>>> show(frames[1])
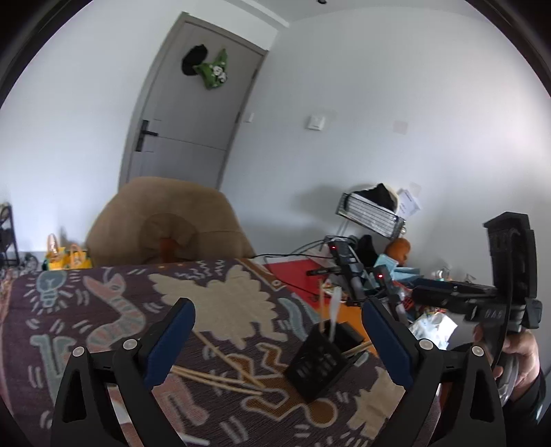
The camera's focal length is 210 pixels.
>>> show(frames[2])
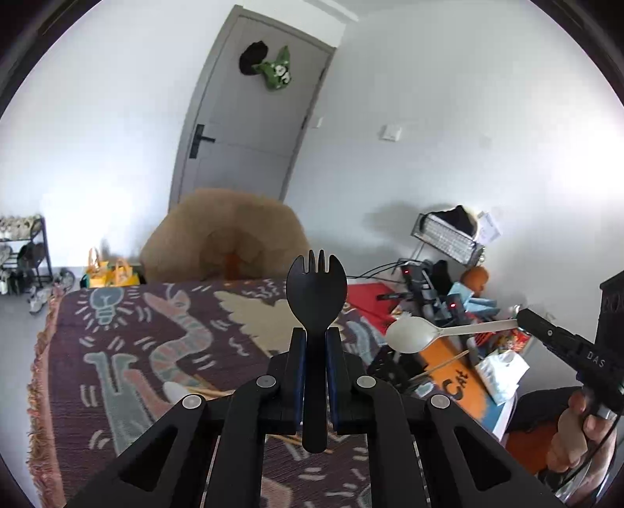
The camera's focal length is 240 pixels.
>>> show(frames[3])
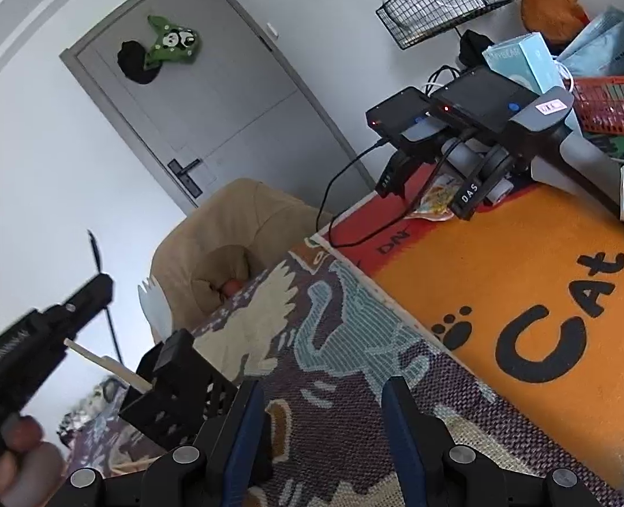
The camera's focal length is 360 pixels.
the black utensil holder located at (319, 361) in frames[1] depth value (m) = 0.251
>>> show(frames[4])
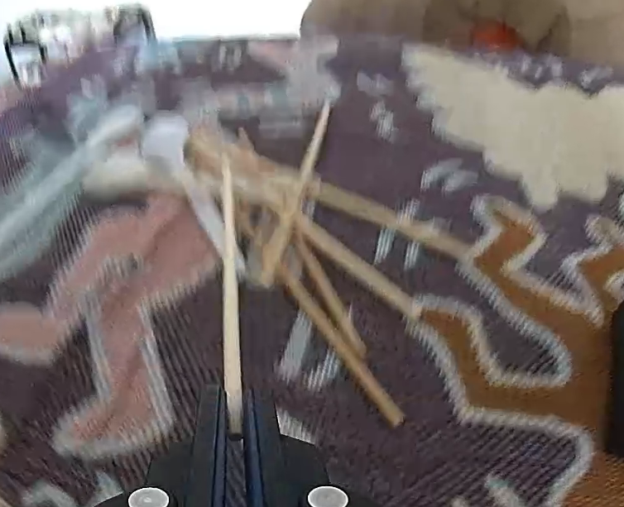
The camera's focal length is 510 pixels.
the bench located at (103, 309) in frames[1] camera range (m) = 0.267
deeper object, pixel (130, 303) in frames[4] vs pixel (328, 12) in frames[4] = pixel (328, 12) in frames[4]
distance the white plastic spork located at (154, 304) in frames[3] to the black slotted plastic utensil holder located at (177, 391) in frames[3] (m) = 0.078
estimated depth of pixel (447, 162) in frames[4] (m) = 0.302
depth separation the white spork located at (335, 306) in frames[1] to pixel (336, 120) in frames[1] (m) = 0.680
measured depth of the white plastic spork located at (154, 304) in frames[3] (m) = 0.263
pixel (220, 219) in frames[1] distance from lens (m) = 0.683
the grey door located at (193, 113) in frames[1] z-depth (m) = 1.309
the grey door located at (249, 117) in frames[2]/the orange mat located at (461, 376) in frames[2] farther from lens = grey door
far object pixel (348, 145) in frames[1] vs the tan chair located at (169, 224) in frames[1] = pixel (348, 145) in frames[1]
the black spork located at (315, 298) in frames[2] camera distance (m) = 0.123
